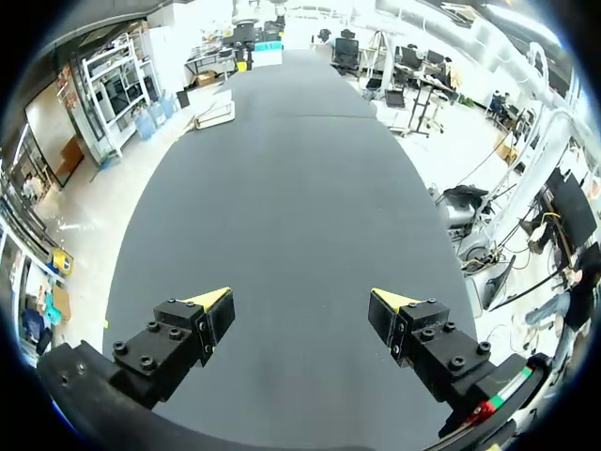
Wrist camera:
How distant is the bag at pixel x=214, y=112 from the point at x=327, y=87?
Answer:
About 21.0 inches
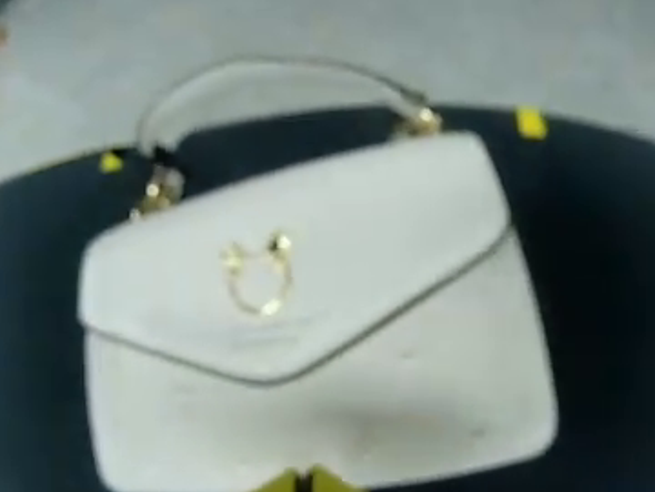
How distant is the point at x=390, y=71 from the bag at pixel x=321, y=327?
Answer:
About 6.7 inches
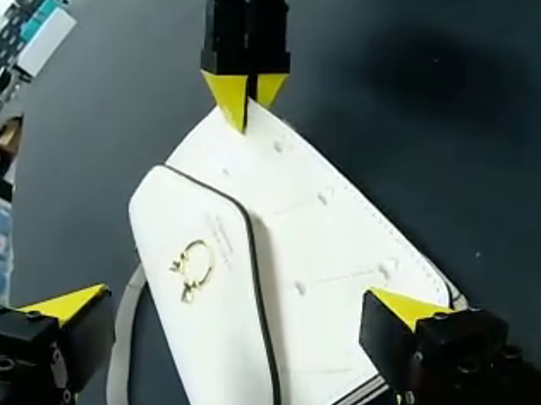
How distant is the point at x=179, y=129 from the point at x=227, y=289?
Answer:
About 9.3 inches
